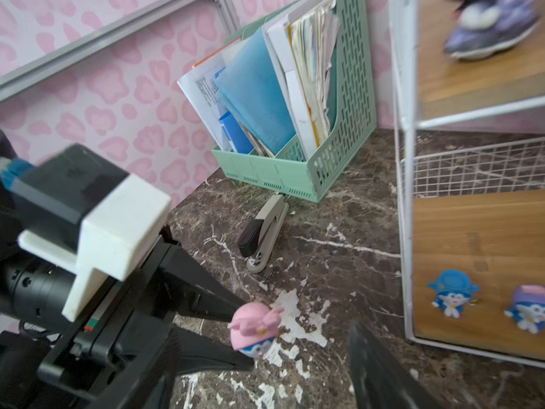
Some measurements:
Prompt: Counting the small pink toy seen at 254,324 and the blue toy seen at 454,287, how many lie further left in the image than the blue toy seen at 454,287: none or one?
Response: one

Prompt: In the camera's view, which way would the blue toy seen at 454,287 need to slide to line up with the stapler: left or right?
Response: left

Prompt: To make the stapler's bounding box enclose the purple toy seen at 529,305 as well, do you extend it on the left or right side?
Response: right

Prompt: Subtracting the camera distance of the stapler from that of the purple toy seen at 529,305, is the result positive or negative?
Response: negative

